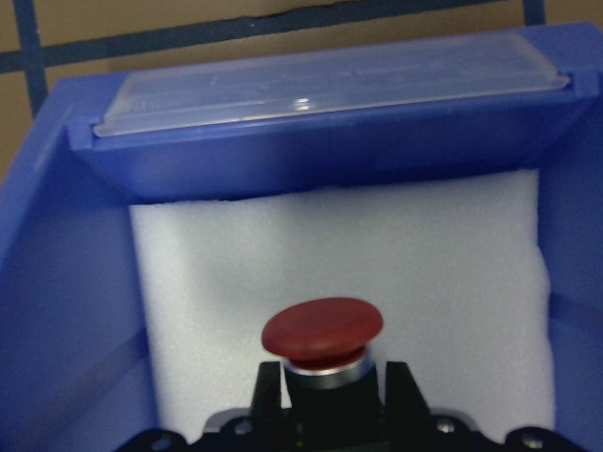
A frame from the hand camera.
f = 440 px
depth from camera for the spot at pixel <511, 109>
15.2 centimeters
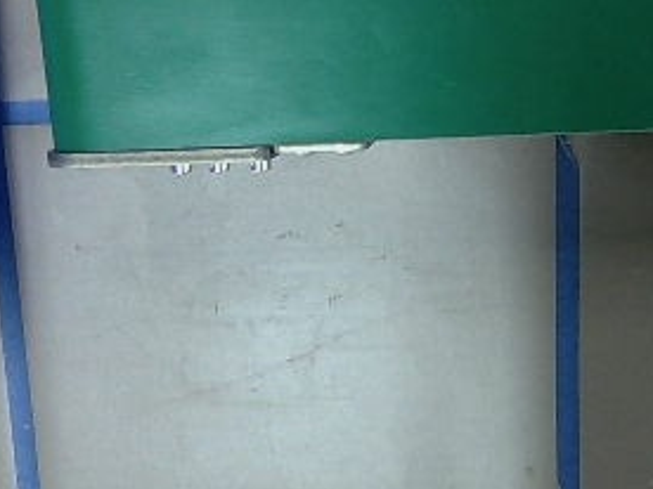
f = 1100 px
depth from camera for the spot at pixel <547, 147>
44.7 centimeters
